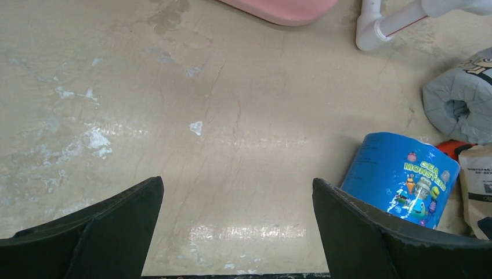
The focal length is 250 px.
**Question:** Distance the end effector must still advance to come level with the blue printed roll at (402, 174)?
**Answer:** 7.4cm

**Question:** How distant is the grey-wrapped paper towel roll at (458, 91) from the gripper fingertips?
**Answer:** 37.3cm

**Question:** is the blue printed roll at (402, 174) left of the jaws
**Answer:** no

